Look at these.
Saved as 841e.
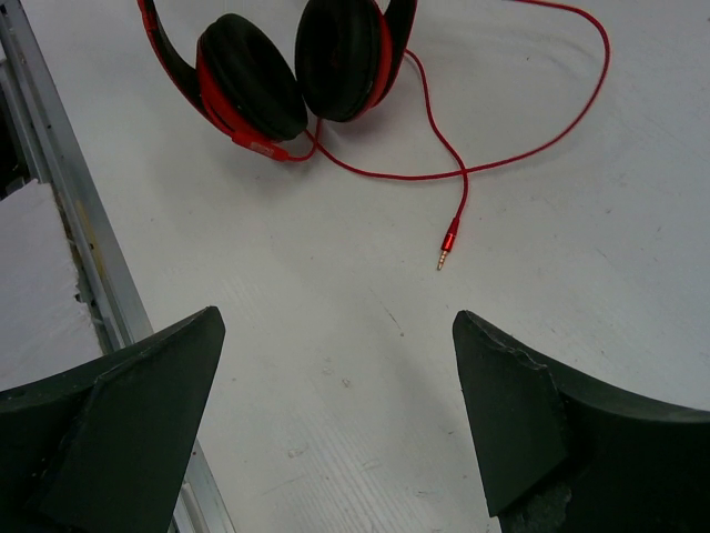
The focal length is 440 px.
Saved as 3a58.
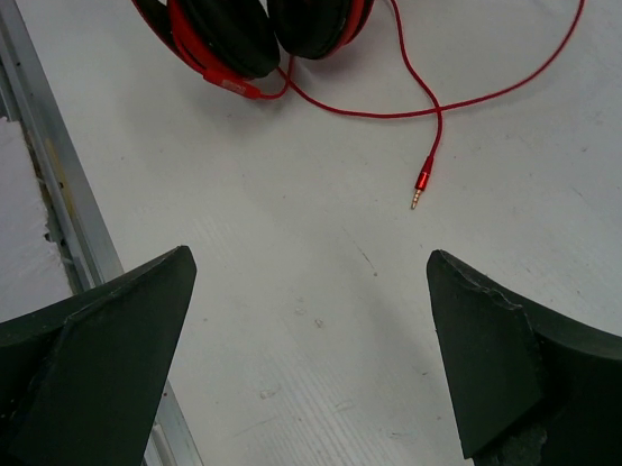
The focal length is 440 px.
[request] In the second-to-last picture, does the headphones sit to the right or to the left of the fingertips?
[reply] left
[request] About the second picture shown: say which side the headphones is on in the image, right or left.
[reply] left
